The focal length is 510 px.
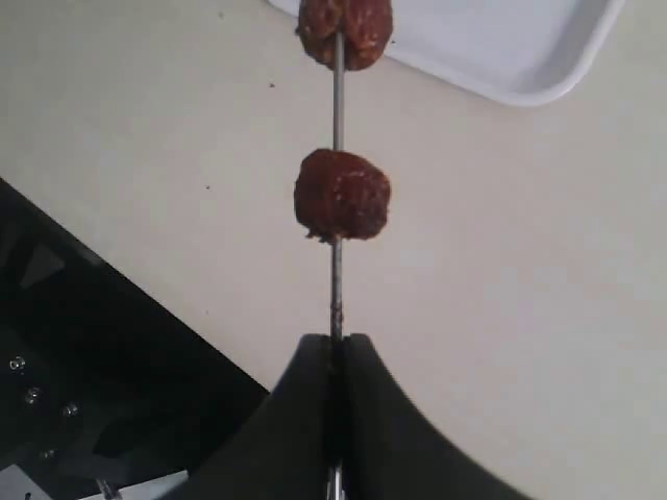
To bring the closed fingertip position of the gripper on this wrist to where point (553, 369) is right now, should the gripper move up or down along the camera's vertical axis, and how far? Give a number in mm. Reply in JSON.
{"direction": "down", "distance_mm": 42}

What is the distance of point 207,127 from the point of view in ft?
1.078

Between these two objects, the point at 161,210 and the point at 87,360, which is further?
the point at 87,360

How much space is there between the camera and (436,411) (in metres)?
0.301

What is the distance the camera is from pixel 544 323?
27.9 cm

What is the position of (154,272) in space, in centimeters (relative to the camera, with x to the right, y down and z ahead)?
(-12.0, 2.9, 35.0)

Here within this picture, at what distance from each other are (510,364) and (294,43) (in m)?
0.222

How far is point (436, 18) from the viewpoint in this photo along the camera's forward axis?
280mm

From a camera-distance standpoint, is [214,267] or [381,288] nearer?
[381,288]

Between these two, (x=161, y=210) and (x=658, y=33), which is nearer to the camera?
(x=658, y=33)

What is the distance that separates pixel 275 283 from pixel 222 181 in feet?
0.242

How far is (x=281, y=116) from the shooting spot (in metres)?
0.313

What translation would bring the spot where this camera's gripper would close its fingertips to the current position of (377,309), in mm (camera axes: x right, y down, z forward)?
(26, 14, 186)

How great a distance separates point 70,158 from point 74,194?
25 mm

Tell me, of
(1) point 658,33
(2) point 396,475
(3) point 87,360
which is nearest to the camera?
(2) point 396,475

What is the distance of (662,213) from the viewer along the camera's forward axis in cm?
25.8

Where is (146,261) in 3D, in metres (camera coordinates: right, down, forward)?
(-0.126, 0.022, 0.352)

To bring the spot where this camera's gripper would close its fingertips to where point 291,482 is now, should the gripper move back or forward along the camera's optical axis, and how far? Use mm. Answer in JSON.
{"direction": "back", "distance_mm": 57}

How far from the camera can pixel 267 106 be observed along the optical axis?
0.315 metres

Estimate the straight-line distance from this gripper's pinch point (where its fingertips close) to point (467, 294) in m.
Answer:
0.185

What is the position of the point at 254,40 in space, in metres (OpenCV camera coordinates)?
(-0.047, -0.115, 0.314)

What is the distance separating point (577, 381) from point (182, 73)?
29.5 centimetres

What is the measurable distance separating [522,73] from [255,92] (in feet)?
0.504

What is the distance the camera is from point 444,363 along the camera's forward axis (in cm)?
29.7

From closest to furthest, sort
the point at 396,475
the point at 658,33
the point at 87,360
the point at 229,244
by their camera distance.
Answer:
the point at 396,475 → the point at 658,33 → the point at 229,244 → the point at 87,360

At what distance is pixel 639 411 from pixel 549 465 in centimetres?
5.5

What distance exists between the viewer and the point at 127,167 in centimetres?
34.9
